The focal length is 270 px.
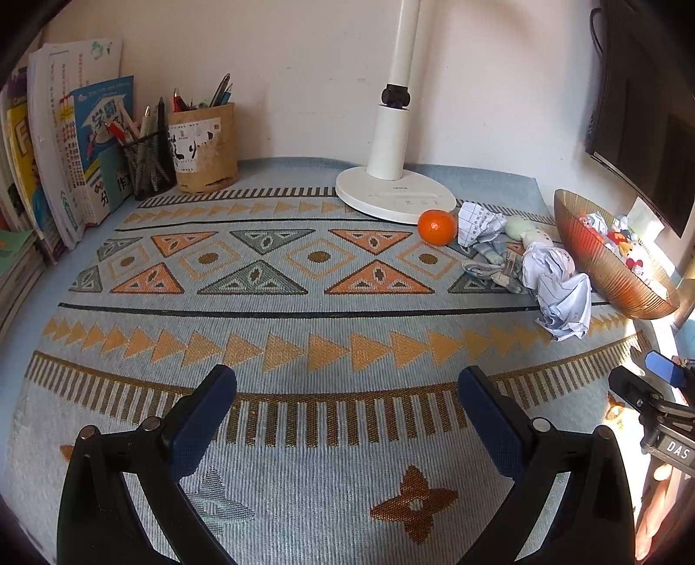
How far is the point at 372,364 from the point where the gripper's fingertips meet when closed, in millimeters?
33

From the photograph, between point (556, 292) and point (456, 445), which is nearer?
point (456, 445)

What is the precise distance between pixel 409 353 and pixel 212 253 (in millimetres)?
187

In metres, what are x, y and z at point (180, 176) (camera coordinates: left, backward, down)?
(0.225, -0.291, -0.156)

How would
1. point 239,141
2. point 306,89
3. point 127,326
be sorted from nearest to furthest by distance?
point 127,326 → point 306,89 → point 239,141

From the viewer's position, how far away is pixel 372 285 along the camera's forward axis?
20.6 cm

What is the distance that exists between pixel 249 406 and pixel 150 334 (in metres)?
0.095

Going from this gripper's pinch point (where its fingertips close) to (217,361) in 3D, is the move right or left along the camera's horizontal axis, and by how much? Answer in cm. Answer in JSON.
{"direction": "left", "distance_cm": 7.7}

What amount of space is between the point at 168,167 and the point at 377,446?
0.443m

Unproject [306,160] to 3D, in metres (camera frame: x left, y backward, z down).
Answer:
(0.060, -0.381, -0.203)

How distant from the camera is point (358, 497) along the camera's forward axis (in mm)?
99

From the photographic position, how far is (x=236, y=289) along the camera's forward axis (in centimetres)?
19.2

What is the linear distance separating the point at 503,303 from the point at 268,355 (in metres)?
0.194

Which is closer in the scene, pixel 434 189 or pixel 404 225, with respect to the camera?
pixel 404 225

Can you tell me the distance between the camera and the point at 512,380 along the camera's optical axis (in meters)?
0.150

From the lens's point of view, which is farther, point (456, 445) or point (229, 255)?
point (229, 255)

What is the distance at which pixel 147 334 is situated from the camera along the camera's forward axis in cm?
15.2

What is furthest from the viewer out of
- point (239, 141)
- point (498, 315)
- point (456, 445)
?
point (239, 141)

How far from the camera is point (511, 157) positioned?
381mm

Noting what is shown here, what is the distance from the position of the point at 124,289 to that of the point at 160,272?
41 mm

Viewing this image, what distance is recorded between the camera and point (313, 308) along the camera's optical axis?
0.186 m

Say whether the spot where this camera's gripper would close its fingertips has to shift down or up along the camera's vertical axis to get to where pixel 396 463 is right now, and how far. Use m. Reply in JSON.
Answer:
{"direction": "down", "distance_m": 0.053}

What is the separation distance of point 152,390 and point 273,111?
0.384 meters

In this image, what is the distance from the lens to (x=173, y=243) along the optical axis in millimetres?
231

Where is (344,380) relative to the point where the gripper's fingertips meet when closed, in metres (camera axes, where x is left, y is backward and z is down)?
(0.000, -0.017, 0.017)

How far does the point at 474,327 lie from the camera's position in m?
0.182

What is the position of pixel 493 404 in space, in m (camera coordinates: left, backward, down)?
(-0.051, -0.075, 0.039)
